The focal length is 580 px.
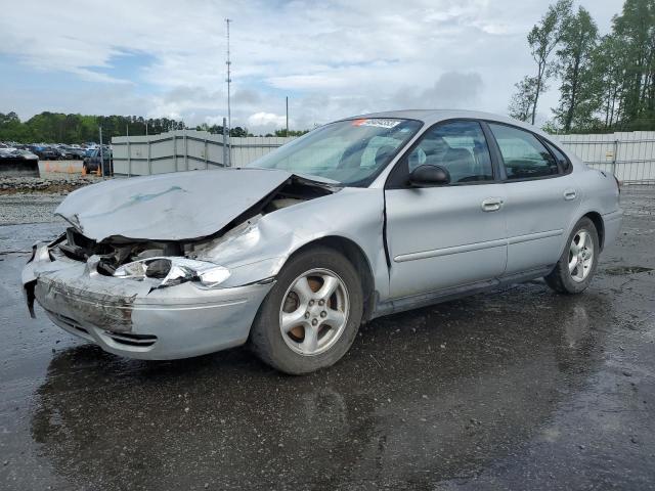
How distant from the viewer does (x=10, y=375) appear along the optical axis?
132 inches

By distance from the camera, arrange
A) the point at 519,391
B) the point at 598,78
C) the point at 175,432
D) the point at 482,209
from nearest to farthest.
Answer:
1. the point at 175,432
2. the point at 519,391
3. the point at 482,209
4. the point at 598,78

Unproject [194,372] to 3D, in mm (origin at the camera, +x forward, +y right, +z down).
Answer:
(3402, -776, 746)

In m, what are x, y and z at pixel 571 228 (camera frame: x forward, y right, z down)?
(4.94, 2.07, -0.14)

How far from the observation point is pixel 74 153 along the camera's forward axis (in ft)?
221

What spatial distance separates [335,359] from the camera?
342 cm

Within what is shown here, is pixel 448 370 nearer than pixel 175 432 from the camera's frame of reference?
No

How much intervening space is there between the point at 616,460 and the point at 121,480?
206 cm

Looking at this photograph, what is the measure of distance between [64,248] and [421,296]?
7.56 feet

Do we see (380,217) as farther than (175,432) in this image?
Yes

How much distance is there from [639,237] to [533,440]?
726 cm

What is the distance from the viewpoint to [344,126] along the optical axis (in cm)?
449

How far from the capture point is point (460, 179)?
4.12 metres

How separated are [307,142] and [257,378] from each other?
2.04 m

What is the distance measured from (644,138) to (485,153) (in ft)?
71.5

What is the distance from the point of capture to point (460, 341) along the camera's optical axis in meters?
4.01

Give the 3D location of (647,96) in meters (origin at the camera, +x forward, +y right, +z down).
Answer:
(45.78, 25.19, -11.73)

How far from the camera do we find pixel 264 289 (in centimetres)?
302

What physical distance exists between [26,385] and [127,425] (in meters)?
0.85

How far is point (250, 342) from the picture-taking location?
10.4 feet

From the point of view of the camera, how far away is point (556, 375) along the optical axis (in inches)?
135

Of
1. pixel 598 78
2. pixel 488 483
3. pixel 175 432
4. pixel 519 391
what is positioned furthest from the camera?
pixel 598 78

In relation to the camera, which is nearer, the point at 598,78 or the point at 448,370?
the point at 448,370
